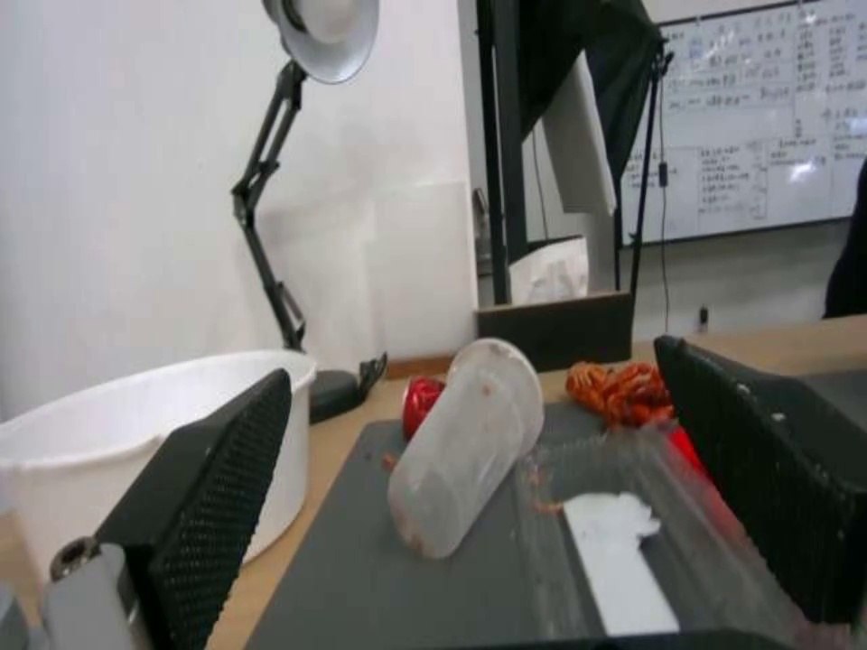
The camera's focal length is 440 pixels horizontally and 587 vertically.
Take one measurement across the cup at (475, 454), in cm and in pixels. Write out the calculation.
True size ≈ 7.5 cm
Edges: (421, 424), (508, 472)
Size in the image = √((508 − 421)² + (472 − 424)²) = 99 px
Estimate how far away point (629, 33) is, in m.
1.223
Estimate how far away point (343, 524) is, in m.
0.343
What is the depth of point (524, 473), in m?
0.352
